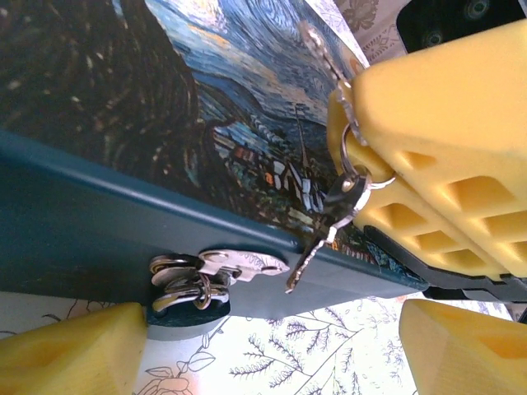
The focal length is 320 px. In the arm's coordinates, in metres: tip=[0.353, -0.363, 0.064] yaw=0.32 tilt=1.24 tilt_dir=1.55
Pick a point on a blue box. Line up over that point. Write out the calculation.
Blue box: pixel (99, 223)
Spot straight below the gripper: (187, 342)
Gap right in the picture ≈ -0.057 m
Gap up in the picture ≈ 0.000 m
Picture right, in the arm's axes = (cos(yaw), sin(yaw)) = (cos(0.32), sin(0.32)) = (0.949, 0.315)
Picture up, in the arm's axes = (-sin(yaw), cos(yaw)) = (-0.315, 0.949)
Move = gap right · picture right + gap up · picture up = -0.057 · (0.949, 0.315) + 0.000 · (-0.315, 0.949) = (-0.054, -0.018) m
Goal = tip + move = (0.353, -0.363) + (-0.054, -0.018) = (0.299, -0.381) m
Distance to move = √((-0.054)² + (-0.018)²) = 0.057 m
Lined up before the move (within 0.02 m)? 0.057 ≥ 0.02, so no
